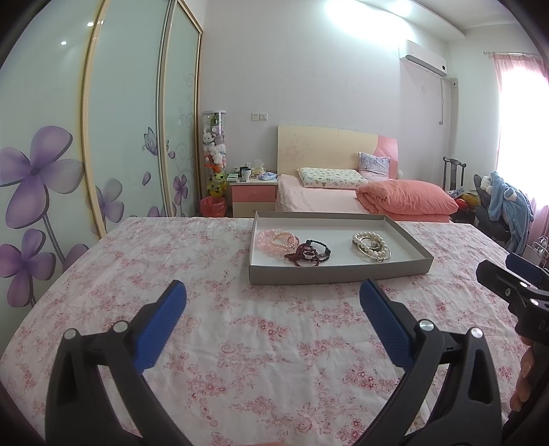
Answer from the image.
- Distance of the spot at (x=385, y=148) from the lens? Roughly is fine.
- The depth of the spot at (x=385, y=148) is 2156 millimeters.
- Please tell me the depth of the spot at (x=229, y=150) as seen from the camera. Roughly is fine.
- The range from the camera to the spot at (x=229, y=150) is 2190 millimeters.
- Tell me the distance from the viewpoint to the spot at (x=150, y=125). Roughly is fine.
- The spot at (x=150, y=125) is at a depth of 1138 millimeters.
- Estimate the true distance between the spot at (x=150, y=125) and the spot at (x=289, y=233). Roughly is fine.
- Between the spot at (x=150, y=125) and the spot at (x=289, y=233), the distance is 1319 millimeters.
